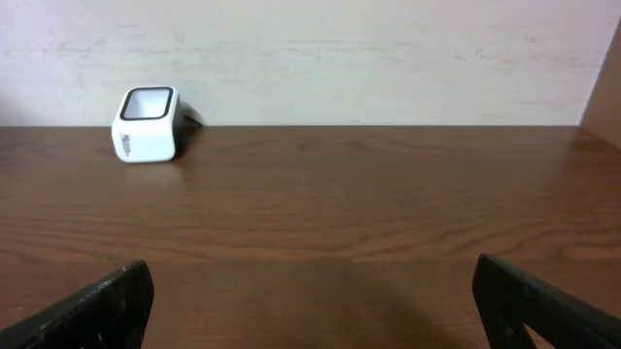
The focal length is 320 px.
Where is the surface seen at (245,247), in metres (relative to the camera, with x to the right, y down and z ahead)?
(-0.065, 0.078, 0.329)

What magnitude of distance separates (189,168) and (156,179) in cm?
4.9

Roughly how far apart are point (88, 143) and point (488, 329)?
63.4cm

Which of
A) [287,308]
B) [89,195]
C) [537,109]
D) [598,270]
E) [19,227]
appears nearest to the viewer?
[287,308]

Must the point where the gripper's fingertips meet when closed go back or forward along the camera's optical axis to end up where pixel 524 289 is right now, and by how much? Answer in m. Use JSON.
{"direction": "back", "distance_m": 0.022}

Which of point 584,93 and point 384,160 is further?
point 584,93

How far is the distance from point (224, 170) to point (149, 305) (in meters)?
0.38

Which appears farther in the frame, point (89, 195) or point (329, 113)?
point (329, 113)

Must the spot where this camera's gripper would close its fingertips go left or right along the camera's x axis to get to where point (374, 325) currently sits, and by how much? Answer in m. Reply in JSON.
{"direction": "right", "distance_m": 0.054}

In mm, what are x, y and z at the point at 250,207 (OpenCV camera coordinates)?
(-70, 43, 388)

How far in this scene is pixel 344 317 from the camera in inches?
10.21

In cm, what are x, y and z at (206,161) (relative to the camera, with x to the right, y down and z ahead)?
(-15.7, -1.8, 48.8)

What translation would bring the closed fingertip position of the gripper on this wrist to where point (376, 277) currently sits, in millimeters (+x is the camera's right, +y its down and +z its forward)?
(65, 63, 199)

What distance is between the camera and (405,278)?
0.959ft

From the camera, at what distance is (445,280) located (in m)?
0.29

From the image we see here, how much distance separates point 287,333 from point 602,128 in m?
0.67

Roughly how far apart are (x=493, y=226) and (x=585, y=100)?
0.44m

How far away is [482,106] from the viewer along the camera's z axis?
23.40 inches

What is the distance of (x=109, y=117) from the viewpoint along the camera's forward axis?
0.60 m

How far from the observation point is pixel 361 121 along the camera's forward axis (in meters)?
0.61

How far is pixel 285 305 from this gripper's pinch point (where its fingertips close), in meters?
0.19

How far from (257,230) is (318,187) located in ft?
0.36

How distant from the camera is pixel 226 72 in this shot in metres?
0.56

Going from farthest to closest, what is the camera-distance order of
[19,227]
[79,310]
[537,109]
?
[537,109] → [19,227] → [79,310]

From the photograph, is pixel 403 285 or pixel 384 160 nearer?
pixel 403 285

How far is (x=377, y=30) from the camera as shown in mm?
526

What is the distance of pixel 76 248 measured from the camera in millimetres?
329
